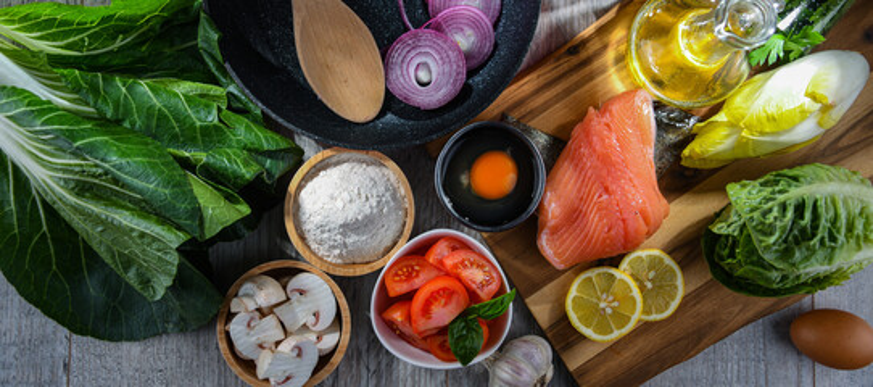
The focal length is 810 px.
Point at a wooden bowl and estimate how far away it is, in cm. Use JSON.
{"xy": [319, 166], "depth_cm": 59.4}
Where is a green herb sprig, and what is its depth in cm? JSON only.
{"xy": [471, 328], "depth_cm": 53.9}
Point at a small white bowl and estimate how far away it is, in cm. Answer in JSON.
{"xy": [385, 303], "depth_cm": 58.8}
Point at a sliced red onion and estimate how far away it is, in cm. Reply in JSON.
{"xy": [426, 68], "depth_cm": 56.2}
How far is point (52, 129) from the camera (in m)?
0.50
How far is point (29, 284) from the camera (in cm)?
54.5
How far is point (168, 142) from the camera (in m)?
0.54
